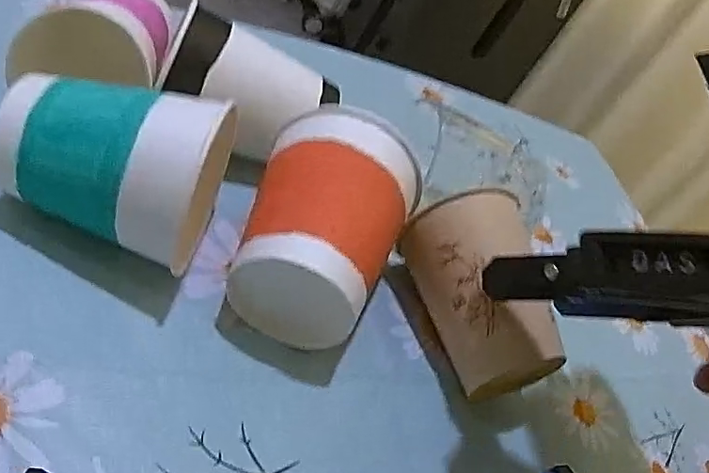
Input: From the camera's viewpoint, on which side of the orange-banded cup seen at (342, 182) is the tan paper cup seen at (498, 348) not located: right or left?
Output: left
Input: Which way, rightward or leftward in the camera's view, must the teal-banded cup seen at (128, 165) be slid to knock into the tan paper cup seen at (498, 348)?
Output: rightward
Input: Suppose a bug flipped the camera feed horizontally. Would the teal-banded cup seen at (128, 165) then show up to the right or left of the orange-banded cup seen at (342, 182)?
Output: right
